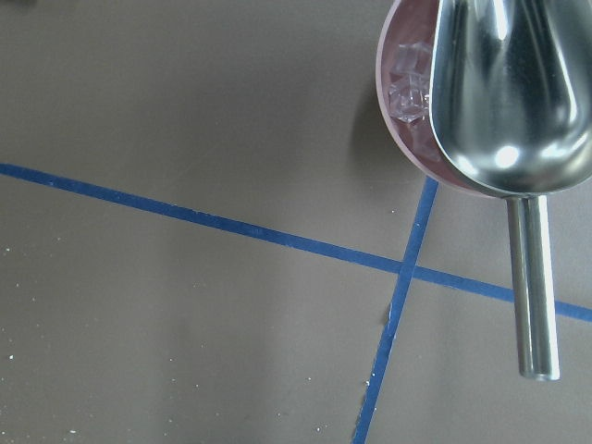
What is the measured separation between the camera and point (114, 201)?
33.8 cm

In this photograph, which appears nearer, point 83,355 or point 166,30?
point 166,30

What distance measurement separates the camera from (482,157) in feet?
0.774

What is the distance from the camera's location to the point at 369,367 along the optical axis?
33.8 cm

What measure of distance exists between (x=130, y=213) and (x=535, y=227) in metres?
0.280

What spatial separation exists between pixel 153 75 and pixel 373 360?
280 millimetres

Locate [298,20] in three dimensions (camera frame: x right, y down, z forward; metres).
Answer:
(0.001, -0.149, 0.318)

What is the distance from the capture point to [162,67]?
32.6 centimetres

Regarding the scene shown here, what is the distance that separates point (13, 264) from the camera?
347 mm

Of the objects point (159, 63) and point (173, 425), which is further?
point (173, 425)

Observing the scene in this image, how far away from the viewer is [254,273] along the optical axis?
1.104 feet

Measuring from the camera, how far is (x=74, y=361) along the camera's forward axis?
351mm

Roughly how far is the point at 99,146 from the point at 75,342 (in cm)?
16.1

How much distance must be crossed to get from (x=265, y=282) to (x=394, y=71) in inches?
7.12

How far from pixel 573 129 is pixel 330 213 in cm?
16.4

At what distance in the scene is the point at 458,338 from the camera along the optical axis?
333 mm

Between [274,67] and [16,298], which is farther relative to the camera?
[16,298]

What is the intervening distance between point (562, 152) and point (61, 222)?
1.157 feet

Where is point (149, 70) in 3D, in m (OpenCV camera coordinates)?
(-0.113, -0.115, 0.327)

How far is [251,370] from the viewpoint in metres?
0.344

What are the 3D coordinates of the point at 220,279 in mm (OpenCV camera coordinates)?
(-61, 47, 339)
